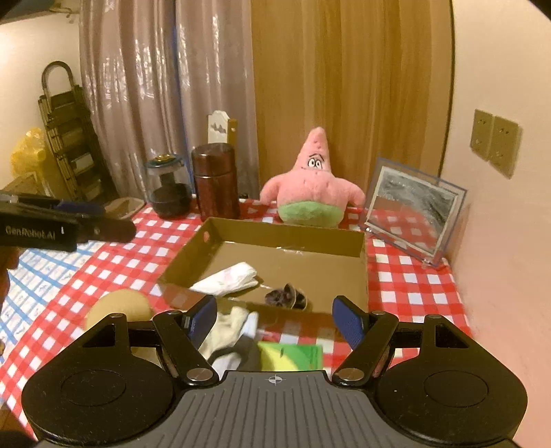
Find the distance between point column 238, row 389 and the camera. Reply in plain English. Depth: 5.6 cm.
Point column 71, row 333: more than 80 cm from the lens or not? Return a boolean. false
Where along the depth axis is point column 369, row 248, counting from the camera? Reply in plain English. The camera is 54.2 cm from point column 369, row 248.
How far away does point column 491, row 303 sit from the point where this was shot? Reply in plain English. Point column 491, row 303 sits about 29.6 cm away.
Depth reading at point column 89, row 175? Reply in plain English. 183.3 cm or so.
